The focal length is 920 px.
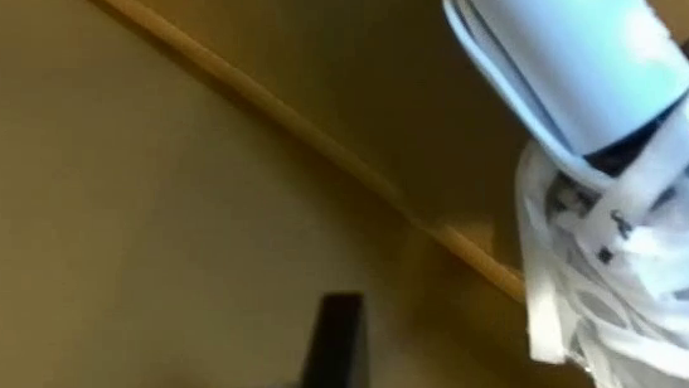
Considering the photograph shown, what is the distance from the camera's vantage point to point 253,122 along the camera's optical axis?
0.318 m

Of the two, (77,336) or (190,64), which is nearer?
(77,336)

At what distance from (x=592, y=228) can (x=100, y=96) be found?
0.161m

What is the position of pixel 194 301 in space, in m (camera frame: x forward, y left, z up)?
(0.235, 0.037, -0.027)

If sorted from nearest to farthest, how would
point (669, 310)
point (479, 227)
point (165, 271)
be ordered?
point (669, 310), point (165, 271), point (479, 227)

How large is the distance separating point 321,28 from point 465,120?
0.053m

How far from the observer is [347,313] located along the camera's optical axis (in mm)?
146

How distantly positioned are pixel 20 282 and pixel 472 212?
0.139 m

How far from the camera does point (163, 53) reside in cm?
32.4

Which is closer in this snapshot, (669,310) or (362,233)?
(669,310)

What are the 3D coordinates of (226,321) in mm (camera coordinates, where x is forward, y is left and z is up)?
(234, 29, -32)

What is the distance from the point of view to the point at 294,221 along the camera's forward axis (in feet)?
0.935

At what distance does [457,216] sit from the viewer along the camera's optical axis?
11.74 inches

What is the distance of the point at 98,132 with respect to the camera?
10.75 inches

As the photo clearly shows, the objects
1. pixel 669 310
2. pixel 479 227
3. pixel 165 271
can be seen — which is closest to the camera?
pixel 669 310

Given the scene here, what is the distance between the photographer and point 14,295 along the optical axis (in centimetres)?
20.9

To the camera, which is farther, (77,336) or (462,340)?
(462,340)

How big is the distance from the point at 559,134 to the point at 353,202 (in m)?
0.112

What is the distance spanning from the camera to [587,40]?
0.195 m

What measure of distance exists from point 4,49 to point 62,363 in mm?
121

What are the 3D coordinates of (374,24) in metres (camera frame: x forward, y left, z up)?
(0.283, -0.010, 0.051)

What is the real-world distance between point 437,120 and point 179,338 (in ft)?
0.358

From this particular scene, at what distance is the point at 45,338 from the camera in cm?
20.3
